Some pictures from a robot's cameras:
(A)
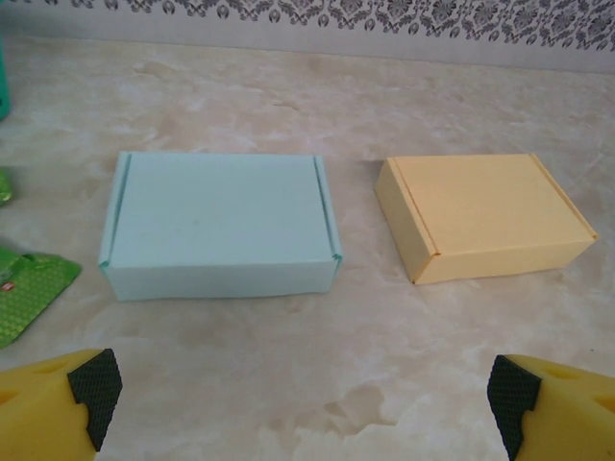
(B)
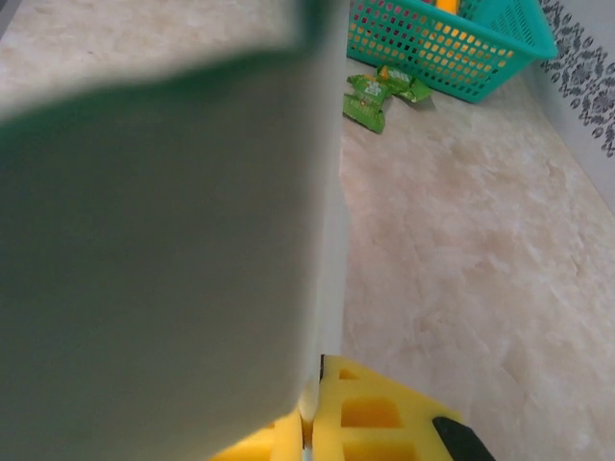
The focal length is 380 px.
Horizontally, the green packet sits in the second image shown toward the right.
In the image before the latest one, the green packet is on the left.
